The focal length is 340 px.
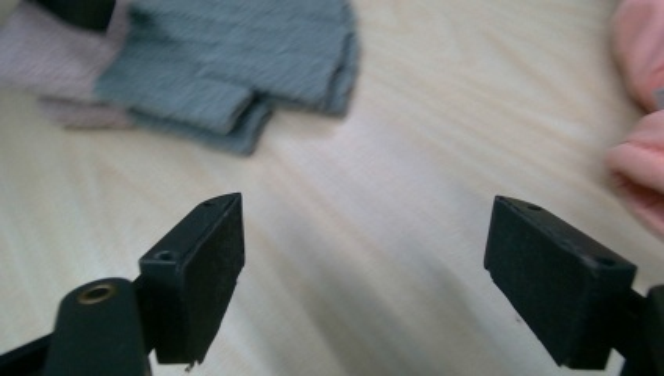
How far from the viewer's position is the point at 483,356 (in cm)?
11.1

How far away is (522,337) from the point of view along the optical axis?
0.112 metres

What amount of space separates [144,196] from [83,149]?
4.9 centimetres

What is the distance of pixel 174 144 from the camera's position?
0.164m

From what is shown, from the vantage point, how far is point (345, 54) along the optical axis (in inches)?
6.74

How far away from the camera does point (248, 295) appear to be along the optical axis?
128 mm

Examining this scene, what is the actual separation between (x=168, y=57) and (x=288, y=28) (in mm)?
61

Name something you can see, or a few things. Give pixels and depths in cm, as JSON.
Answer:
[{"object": "glove", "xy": [237, 71], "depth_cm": 16.0}]

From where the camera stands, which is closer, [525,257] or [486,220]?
[525,257]

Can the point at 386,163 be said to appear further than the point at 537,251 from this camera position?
Yes

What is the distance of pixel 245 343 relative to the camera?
120 mm

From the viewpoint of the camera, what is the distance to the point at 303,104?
156mm

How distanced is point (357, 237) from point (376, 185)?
0.078 ft

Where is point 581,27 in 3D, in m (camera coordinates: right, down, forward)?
(0.126, -0.081, 0.170)

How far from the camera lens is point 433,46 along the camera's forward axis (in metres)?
0.175

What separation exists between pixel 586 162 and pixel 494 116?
0.132ft

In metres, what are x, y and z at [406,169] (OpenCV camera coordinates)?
(0.032, -0.008, 0.144)

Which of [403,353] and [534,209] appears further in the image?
[403,353]
